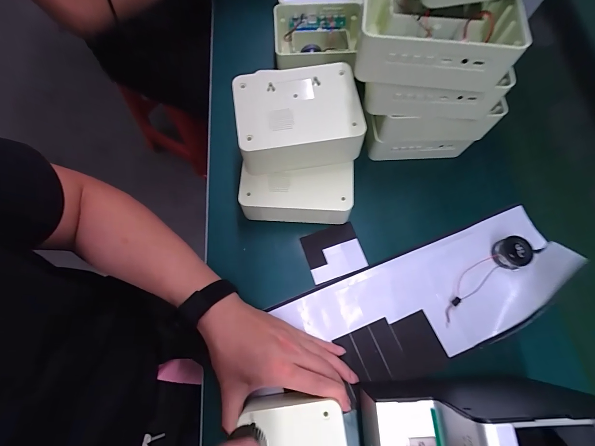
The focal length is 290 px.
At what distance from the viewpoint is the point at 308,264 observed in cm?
38.3

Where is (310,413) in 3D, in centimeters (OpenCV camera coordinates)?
(1.3, 18.7, 28.5)

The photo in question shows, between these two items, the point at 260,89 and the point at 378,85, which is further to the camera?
the point at 260,89

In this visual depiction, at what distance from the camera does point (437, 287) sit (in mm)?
369

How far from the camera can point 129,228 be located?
0.321 meters

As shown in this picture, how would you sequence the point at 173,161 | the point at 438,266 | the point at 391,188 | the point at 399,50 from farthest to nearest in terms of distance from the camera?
1. the point at 173,161
2. the point at 391,188
3. the point at 438,266
4. the point at 399,50

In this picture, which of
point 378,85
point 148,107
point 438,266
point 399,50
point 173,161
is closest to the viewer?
point 399,50

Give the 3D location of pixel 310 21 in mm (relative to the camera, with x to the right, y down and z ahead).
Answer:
(22, -332, 481)

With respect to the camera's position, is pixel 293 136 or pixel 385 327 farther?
pixel 385 327

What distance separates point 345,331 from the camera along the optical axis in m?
0.356

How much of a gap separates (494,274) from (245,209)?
32.5cm

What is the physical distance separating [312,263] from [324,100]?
0.652 feet

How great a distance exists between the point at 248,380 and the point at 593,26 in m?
0.805

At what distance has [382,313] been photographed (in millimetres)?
360

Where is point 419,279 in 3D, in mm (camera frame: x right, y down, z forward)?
(156, 72, 373)

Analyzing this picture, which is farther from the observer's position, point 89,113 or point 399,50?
point 89,113

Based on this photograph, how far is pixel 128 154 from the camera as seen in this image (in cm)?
121.6

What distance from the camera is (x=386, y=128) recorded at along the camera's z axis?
36.6 centimetres

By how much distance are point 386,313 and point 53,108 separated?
139.5cm

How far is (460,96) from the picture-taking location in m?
0.306

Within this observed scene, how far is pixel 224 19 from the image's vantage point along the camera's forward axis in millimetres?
576

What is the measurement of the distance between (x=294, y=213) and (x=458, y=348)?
25.5cm

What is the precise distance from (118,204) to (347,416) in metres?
0.355
